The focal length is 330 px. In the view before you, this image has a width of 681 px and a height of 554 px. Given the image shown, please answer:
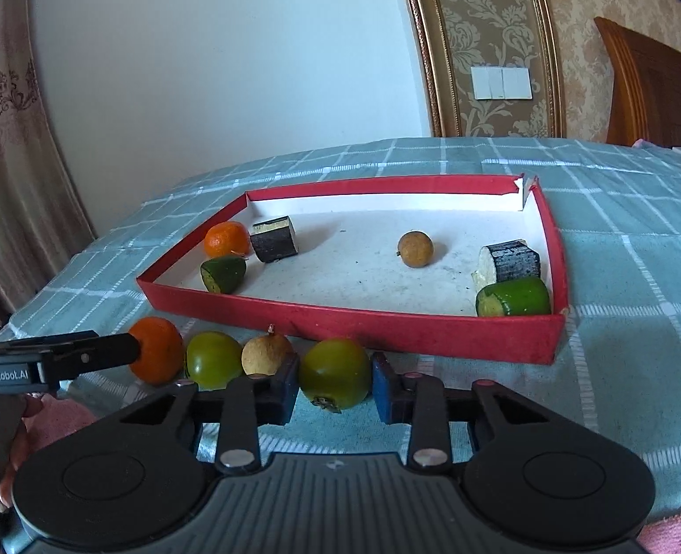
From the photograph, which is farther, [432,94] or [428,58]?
[432,94]

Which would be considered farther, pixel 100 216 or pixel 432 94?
pixel 100 216

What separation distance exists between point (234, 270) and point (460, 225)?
194mm

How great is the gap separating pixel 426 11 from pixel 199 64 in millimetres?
625

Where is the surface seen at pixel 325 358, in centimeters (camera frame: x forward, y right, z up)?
(13.0, -0.6, -3.3)

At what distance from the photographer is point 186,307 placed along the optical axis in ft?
0.77

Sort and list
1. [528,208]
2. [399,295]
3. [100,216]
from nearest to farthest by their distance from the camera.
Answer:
[399,295], [528,208], [100,216]

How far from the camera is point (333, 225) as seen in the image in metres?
0.32

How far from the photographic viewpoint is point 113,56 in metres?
0.68

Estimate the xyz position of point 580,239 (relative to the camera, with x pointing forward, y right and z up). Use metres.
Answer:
(0.224, 0.204, 0.033)

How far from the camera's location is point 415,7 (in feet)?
1.87

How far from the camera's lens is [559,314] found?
0.12 m

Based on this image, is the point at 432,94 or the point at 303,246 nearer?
the point at 303,246

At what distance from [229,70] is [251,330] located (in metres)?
0.85

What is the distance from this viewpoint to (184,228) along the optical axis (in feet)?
1.42

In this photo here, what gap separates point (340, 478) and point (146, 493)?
3.5 cm

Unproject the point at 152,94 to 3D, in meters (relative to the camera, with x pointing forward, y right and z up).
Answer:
(0.769, -0.570, 0.561)

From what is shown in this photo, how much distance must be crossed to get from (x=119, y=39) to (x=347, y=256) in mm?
1084

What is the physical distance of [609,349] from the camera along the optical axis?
13.7 cm

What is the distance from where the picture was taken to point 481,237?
250 mm

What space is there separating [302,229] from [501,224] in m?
0.19

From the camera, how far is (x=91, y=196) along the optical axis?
939mm

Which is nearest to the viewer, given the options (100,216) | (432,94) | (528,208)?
(528,208)
